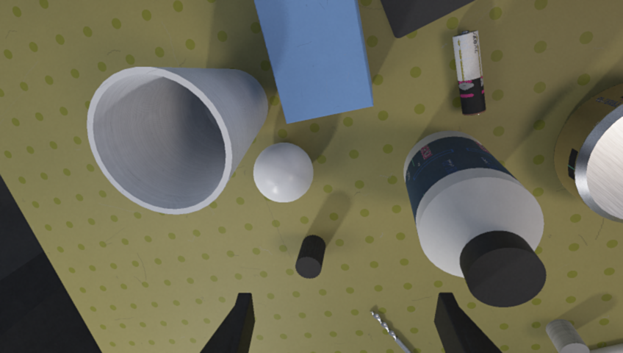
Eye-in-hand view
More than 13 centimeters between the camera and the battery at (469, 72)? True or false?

true

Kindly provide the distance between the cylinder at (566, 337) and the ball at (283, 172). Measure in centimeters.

25.6

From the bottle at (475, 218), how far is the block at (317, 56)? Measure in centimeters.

10.5

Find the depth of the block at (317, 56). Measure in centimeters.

16.7

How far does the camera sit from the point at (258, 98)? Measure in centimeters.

22.8

